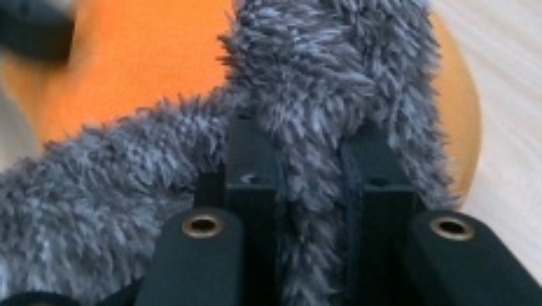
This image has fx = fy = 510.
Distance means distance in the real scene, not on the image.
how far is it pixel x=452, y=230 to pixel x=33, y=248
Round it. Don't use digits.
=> Seven centimetres.
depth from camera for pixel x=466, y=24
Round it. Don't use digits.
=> Twenty-seven centimetres.
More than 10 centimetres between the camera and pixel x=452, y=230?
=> No.
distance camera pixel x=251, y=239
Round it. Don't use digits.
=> Eight centimetres.
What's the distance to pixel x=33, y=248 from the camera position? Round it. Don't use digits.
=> Nine centimetres.
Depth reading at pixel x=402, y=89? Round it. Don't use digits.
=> Nine centimetres.
